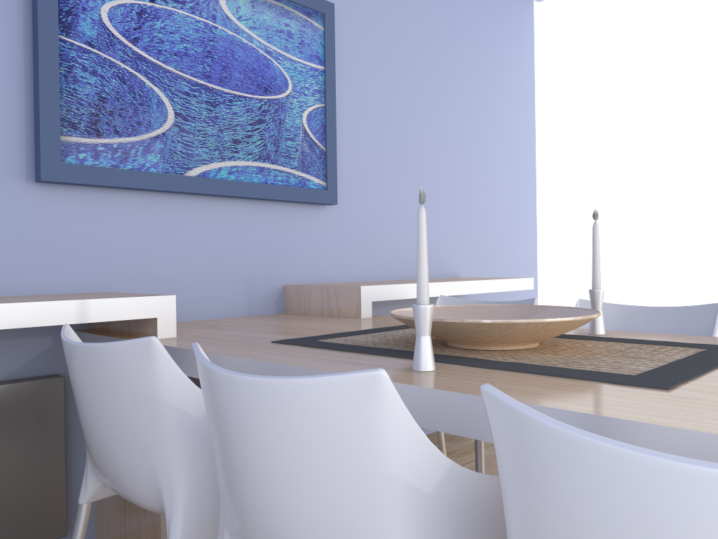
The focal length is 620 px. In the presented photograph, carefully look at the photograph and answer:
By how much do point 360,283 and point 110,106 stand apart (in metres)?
1.17

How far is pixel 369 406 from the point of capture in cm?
76

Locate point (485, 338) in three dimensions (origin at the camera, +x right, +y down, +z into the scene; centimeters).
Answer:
(27, 15, 134)

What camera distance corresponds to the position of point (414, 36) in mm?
3302

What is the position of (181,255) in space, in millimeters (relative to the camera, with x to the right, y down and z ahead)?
(-662, -54, 2325)

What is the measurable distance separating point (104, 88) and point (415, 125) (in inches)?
67.1

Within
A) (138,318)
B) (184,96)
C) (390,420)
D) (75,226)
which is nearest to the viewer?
(390,420)

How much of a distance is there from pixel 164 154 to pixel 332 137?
83 centimetres

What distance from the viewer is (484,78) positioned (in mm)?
3775

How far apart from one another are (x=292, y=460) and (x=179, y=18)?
1923 millimetres

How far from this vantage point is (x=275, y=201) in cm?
264

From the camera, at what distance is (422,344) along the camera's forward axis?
116 cm

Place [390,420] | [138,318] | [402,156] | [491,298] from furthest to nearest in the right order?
[491,298]
[402,156]
[138,318]
[390,420]

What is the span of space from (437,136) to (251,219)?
1359mm

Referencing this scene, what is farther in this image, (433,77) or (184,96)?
(433,77)

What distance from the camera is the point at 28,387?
6.14 ft

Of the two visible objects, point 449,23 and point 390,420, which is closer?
point 390,420

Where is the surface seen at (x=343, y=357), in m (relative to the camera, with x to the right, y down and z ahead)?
(-0.03, 0.19, 1.35)

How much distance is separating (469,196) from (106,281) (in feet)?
7.23

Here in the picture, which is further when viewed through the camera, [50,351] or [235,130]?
[235,130]

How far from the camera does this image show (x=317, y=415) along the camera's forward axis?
0.78m

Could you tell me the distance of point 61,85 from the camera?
1.96 m

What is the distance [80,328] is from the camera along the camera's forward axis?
2.06m
